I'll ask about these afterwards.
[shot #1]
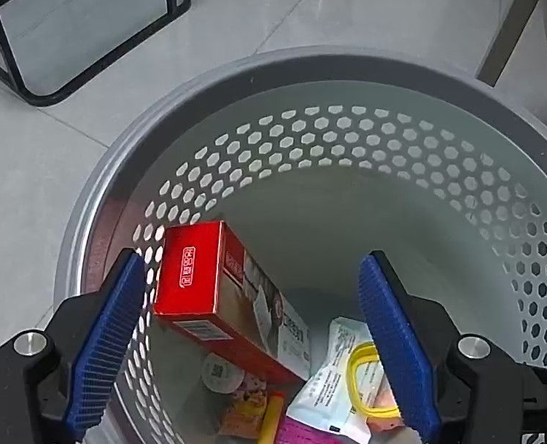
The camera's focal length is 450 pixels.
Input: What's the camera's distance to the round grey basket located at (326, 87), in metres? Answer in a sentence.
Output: The camera is 0.249 m from the round grey basket located at (326, 87).
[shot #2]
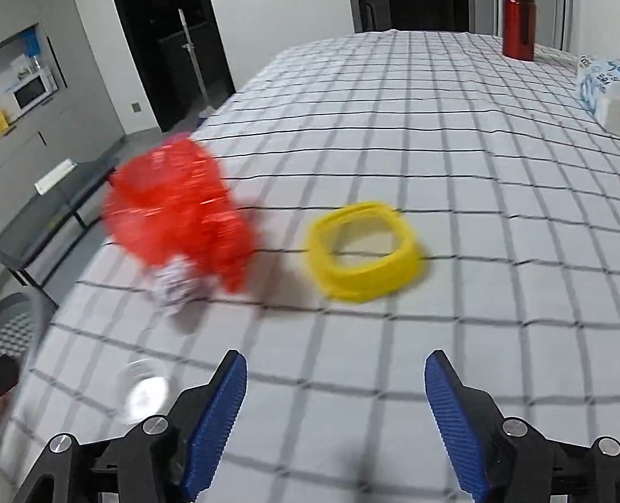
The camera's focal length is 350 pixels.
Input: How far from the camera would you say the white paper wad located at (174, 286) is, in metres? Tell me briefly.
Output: Looks like 0.209 m.
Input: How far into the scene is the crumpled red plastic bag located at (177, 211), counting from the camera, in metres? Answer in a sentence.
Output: I'd say 0.227 m.
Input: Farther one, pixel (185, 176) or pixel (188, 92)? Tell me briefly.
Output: pixel (188, 92)
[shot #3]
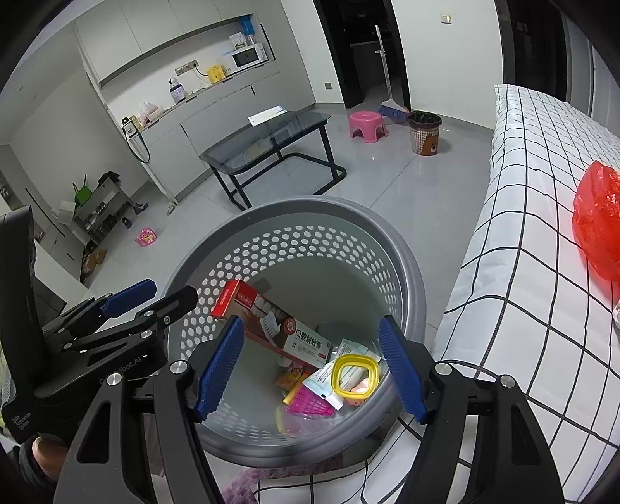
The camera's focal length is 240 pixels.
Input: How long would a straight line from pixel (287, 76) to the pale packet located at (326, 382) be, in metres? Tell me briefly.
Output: Roughly 2.922 m.
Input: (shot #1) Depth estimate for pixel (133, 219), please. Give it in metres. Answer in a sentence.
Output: It's 0.205 m away.
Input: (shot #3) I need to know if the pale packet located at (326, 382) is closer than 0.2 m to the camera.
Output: no
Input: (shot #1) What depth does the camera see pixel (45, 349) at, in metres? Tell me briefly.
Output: About 0.074 m from the camera.
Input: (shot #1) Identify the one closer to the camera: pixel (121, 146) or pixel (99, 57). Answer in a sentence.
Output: Pixel (121, 146) is nearer.
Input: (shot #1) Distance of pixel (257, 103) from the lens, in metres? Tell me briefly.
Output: 0.242 m, roughly.
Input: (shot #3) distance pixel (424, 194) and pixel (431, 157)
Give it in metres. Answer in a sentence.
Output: That's roughly 0.449 m.
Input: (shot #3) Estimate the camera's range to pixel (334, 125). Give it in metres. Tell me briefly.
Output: Somewhere near 2.082 m.
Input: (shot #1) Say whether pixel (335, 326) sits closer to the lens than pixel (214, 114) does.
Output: no
